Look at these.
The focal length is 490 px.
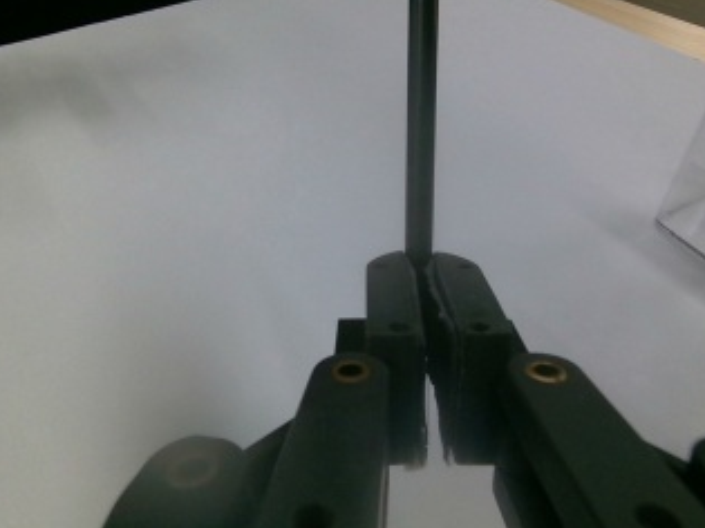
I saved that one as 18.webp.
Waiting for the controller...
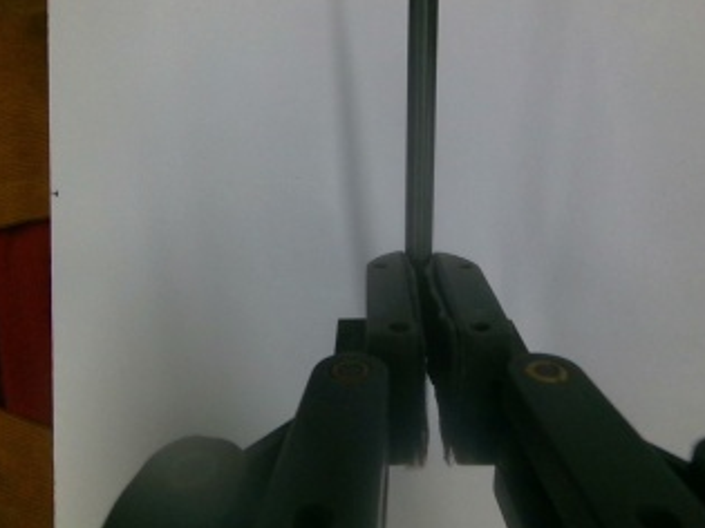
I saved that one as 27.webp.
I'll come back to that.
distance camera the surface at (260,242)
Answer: 7.0 inches.
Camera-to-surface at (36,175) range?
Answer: It's about 9.6 inches away.
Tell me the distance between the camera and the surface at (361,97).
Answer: The camera is 7.1 inches from the surface at (361,97).
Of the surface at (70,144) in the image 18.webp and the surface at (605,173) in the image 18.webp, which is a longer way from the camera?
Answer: the surface at (70,144) in the image 18.webp
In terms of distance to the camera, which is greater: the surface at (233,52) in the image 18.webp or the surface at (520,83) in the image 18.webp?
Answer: The surface at (233,52) in the image 18.webp is the more distant one.
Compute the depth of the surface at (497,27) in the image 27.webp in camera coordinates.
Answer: About 7.0 inches from the camera.
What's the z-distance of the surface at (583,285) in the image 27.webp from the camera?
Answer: Roughly 6.5 inches.
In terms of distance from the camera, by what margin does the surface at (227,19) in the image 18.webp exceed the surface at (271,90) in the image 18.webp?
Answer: The gap is 3.9 inches.
